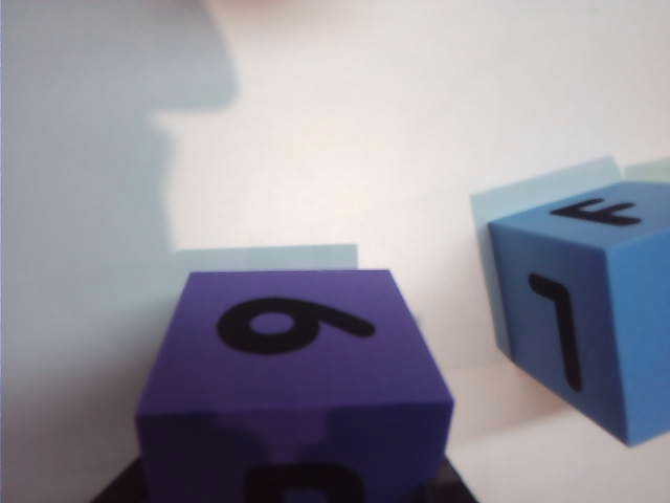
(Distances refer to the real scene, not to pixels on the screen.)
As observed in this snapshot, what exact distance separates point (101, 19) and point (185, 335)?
84mm

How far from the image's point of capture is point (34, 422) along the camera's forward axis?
13.3 centimetres

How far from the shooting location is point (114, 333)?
0.133 meters

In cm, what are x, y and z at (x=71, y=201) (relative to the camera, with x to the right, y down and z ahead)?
(-7.1, -1.3, 12.4)

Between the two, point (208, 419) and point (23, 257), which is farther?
point (23, 257)

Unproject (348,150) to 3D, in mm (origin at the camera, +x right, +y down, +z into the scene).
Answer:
(1, -30, 138)

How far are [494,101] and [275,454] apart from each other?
0.118 metres

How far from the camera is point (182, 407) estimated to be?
0.236ft

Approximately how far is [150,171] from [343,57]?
0.061 metres

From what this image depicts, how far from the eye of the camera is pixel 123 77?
12.1 cm

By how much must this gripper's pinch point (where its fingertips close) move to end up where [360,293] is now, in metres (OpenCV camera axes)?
(0.013, -0.028, 0.016)

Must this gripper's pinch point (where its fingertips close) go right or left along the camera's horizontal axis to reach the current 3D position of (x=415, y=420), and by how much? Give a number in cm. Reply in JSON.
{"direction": "right", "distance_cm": 2.1}

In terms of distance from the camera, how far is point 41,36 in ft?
0.379

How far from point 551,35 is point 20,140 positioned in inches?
5.93

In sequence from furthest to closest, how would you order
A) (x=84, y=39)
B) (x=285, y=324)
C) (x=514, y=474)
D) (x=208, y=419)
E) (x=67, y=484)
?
(x=514, y=474) → (x=67, y=484) → (x=84, y=39) → (x=285, y=324) → (x=208, y=419)

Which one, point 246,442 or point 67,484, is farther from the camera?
point 67,484

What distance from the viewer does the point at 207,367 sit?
8.1 centimetres

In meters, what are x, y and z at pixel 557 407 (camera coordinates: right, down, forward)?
(0.077, 0.056, 0.173)

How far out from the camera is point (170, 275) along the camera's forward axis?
0.438 ft

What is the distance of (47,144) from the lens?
12.1 cm

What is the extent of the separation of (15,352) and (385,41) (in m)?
0.133

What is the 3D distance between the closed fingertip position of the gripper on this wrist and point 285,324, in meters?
0.024

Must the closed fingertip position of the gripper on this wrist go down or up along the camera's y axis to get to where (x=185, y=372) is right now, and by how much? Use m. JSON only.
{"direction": "up", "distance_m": 0.018}

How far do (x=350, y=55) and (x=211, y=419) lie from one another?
0.337ft

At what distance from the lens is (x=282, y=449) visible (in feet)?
0.252

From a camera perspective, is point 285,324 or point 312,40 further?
point 312,40

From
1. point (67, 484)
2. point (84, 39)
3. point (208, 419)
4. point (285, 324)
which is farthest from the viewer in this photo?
point (67, 484)
